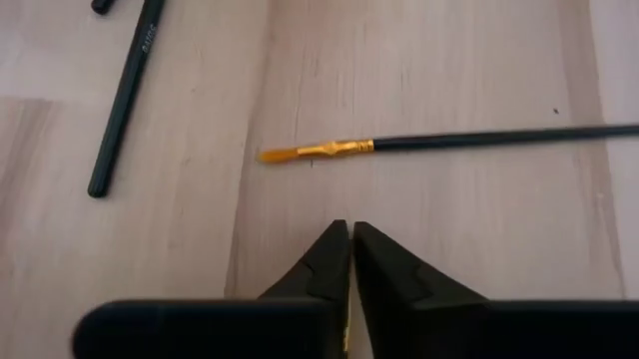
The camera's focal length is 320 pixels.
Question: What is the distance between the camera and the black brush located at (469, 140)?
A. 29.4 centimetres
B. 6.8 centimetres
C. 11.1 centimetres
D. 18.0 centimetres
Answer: C

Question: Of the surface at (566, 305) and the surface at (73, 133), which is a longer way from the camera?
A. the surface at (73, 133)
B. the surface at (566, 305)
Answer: A

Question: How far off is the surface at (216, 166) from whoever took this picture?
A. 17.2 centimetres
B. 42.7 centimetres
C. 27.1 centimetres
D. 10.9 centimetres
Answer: D

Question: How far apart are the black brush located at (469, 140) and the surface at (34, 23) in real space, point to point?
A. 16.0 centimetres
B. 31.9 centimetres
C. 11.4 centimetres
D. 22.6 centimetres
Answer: A

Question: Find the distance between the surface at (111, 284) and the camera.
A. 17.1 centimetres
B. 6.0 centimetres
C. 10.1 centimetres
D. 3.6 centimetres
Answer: C

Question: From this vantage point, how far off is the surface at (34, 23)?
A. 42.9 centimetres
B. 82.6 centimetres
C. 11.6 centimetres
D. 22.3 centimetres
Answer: C

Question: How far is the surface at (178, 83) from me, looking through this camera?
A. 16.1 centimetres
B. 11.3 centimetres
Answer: B

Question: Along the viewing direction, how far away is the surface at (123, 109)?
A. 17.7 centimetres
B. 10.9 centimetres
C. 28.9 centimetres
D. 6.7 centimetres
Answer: B

